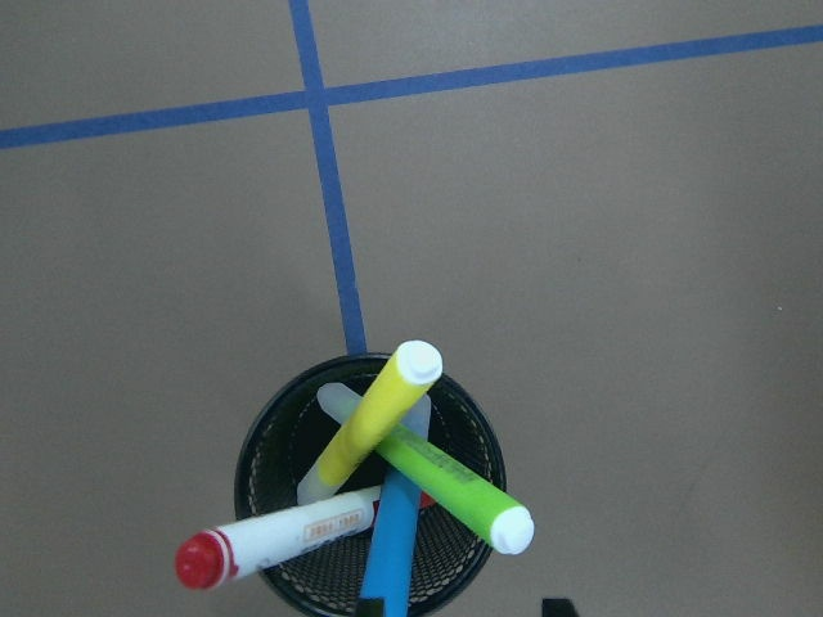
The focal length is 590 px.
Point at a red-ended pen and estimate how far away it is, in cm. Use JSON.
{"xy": [277, 541], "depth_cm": 19.1}
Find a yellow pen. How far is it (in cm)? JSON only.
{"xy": [376, 414], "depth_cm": 20.7}
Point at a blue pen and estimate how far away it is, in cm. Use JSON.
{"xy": [392, 546], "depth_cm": 19.6}
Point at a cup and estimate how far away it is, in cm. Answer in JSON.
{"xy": [264, 480], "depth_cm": 24.6}
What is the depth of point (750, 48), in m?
0.324
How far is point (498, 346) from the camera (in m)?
0.296
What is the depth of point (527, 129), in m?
0.309
